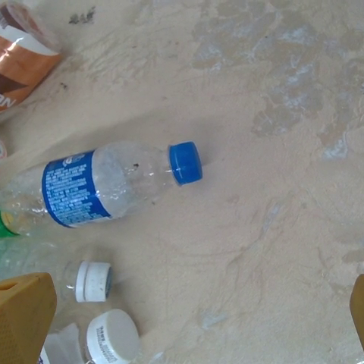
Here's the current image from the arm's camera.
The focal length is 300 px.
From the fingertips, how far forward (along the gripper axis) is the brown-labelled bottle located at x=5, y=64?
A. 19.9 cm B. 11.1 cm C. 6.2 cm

A

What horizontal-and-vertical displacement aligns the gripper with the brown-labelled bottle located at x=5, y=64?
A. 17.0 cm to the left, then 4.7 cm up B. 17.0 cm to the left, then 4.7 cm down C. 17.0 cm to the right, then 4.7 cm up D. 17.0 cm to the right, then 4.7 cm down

A

